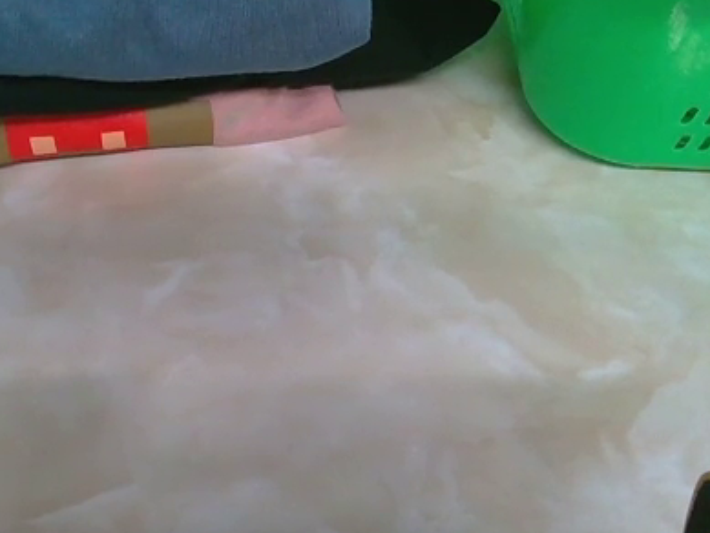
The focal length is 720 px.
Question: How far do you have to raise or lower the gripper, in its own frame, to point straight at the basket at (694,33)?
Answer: Go 4.0 cm up.

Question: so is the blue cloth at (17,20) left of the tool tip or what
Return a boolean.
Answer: true

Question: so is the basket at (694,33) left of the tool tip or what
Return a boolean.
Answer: false

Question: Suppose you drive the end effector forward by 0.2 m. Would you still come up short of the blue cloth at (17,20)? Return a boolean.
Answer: false

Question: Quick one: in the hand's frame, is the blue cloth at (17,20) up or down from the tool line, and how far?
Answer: Go 4.5 cm up.

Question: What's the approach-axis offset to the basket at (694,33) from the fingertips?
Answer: I'd say 11.7 cm.

